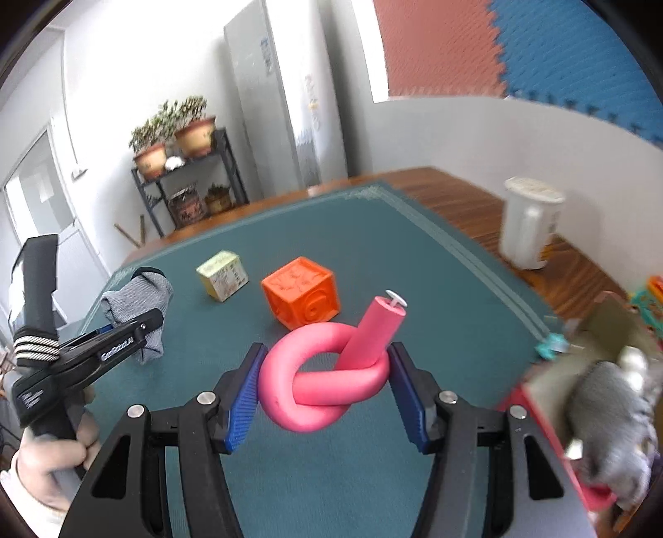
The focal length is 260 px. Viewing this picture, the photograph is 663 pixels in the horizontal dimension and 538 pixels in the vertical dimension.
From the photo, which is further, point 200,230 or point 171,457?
point 200,230

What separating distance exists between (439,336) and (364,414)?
101mm

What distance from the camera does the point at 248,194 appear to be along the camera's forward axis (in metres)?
1.66

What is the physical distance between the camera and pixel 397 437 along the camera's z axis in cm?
15.6

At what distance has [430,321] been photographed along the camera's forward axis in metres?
0.24

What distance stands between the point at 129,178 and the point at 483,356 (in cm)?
215.6

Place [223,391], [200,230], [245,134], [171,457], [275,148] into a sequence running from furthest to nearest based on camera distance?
[245,134] → [275,148] → [200,230] → [171,457] → [223,391]

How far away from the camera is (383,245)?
36.0cm

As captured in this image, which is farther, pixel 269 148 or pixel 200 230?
pixel 269 148

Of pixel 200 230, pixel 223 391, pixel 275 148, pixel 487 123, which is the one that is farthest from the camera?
pixel 275 148

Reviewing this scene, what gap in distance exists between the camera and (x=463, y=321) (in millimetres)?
225

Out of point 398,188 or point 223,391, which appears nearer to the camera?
point 223,391

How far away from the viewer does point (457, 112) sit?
1.530 feet

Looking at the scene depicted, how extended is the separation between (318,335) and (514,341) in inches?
7.97

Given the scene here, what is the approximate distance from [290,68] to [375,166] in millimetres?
652

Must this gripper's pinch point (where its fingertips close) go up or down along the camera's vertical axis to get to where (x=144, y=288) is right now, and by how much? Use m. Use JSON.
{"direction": "up", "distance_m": 0.030}

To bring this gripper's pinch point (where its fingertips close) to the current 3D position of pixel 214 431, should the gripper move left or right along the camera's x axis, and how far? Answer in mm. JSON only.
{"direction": "left", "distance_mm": 35}

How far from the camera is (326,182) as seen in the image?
1282 millimetres

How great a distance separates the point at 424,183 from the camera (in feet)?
1.81

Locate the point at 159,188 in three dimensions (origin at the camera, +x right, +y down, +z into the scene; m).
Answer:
(-1.158, -0.650, 1.410)

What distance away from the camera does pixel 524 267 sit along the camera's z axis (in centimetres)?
25.6

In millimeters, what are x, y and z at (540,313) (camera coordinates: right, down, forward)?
(232, 34, 201)

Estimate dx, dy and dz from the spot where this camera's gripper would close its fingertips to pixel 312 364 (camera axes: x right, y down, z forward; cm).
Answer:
(-1.3, 3.9, 9.6)

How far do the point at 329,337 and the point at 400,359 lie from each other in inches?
1.32

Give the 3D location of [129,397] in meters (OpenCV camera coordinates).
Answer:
(-0.237, 0.140, 0.214)

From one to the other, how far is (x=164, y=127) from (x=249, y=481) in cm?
174.3

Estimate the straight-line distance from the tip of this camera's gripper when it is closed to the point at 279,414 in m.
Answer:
0.05
